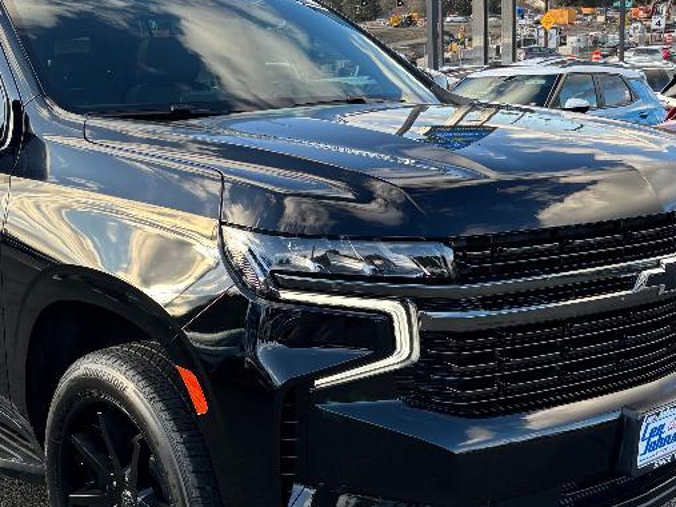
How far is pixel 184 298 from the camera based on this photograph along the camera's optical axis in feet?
8.39

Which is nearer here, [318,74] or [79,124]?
[79,124]

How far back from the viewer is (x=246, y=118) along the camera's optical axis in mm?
3340

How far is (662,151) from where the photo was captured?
3.04 meters

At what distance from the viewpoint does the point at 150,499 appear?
9.37 ft

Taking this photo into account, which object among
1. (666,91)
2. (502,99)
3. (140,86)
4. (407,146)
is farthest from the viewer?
(666,91)

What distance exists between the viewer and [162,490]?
9.26 ft

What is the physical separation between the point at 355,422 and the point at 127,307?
2.35ft

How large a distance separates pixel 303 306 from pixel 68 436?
105 cm

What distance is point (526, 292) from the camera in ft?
8.27

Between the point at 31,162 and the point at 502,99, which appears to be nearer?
the point at 31,162

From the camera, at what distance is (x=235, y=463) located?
250cm

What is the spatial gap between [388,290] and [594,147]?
2.85ft

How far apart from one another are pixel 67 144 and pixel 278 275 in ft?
3.38

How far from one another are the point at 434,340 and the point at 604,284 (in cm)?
50

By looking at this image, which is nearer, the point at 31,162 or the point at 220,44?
the point at 31,162

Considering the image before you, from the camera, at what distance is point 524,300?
8.29 feet

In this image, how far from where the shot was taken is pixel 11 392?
3.36 m

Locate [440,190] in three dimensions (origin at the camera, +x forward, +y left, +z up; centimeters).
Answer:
(252, -24, 14)

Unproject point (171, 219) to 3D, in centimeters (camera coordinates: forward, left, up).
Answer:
(267, 42, 8)

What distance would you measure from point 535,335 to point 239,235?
29.1 inches

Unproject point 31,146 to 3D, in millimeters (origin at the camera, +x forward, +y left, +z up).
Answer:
(3243, 932, 326)

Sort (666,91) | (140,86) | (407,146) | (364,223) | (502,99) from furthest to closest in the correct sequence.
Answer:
(666,91), (502,99), (140,86), (407,146), (364,223)
